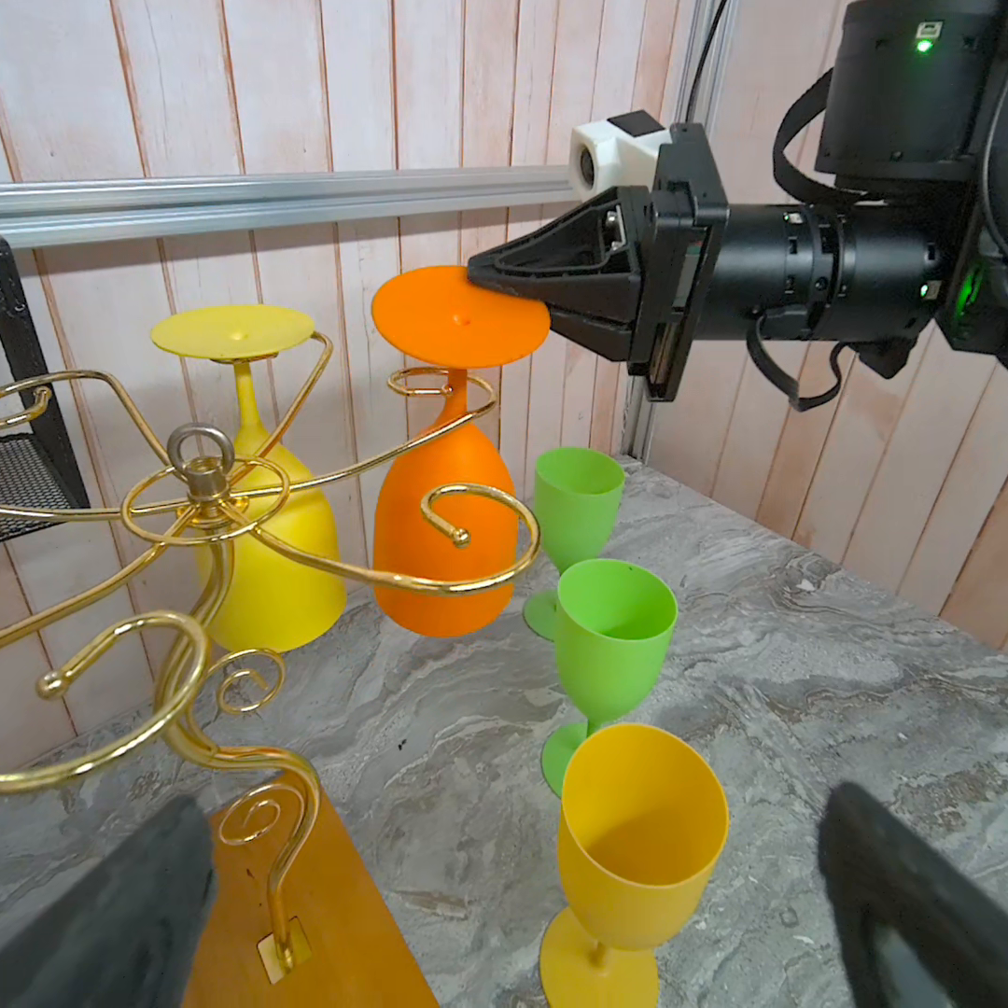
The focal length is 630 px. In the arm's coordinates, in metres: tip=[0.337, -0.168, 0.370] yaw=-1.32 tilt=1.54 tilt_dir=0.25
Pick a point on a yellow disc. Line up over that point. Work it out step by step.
Yellow disc: pixel (217, 333)
Where the gripper would land: below the picture
Gap right in the picture ≈ -0.139 m
Gap up in the picture ≈ 0.226 m
Picture right, in the arm's axes = (cos(yaw), sin(yaw)) = (cos(-1.32), sin(-1.32)) = (0.248, -0.969)
Picture up, in the arm's axes = (-sin(yaw), cos(yaw)) = (0.969, 0.248)
Move = gap right × picture right + gap up × picture up = -0.139 × (0.248, -0.969) + 0.226 × (0.969, 0.248) = (0.185, 0.191) m
Goal = tip + move = (0.337, -0.168) + (0.185, 0.191) = (0.522, 0.023) m
Distance to move = √(0.185² + 0.191²) = 0.266 m
Lined up to begin with (within 0.02 m)? 0.266 ≥ 0.02, so no
